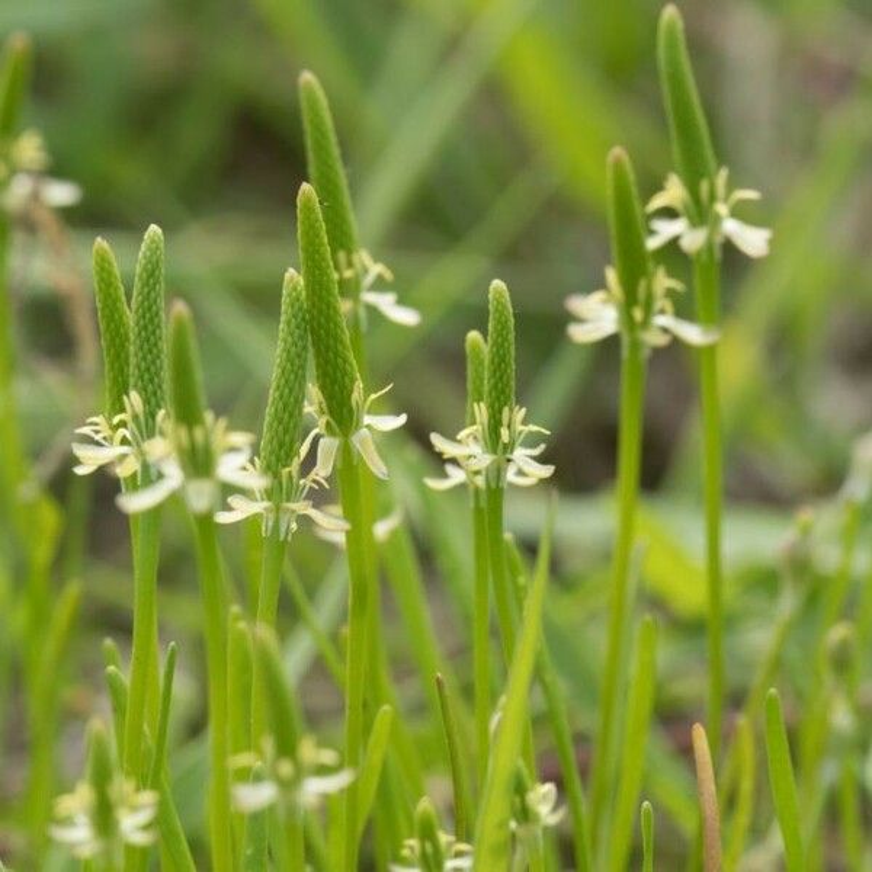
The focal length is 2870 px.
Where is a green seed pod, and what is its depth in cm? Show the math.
Pixel: (326, 313)
Endpoints: (303, 185), (346, 435)
Size in pixels = √((346 − 303)² + (435 − 185)²) = 254 px
Actual size ≈ 1.9 cm
Distance = focal length × actual size ÷ size in pixels = 2870 × 1.9 ÷ 254 = 21.5 cm
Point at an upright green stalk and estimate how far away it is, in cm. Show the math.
Pixel: (625, 470)
Endpoints: (596, 836), (625, 156)
Size in pixels = √((625 − 596)² + (836 − 156)²) = 681 px
Actual size ≈ 6.0 cm
Distance = focal length × actual size ÷ size in pixels = 2870 × 6.0 ÷ 681 = 25.3 cm
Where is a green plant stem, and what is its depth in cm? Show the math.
Pixel: (711, 478)
Endpoints: (707, 247), (715, 757)
Size in pixels = √((715 − 707)² + (757 − 247)²) = 510 px
Actual size ≈ 4.6 cm
Distance = focal length × actual size ÷ size in pixels = 2870 × 4.6 ÷ 510 = 25.9 cm
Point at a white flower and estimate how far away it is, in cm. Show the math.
Pixel: (640, 317)
Endpoints: (567, 307), (717, 330)
Size in pixels = √((717 − 567)² + (330 − 307)²) = 152 px
Actual size ≈ 1.3 cm
Distance = focal length × actual size ÷ size in pixels = 2870 × 1.3 ÷ 152 = 24.5 cm
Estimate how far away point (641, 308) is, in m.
0.250
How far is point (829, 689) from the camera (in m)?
0.289
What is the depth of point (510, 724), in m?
0.223
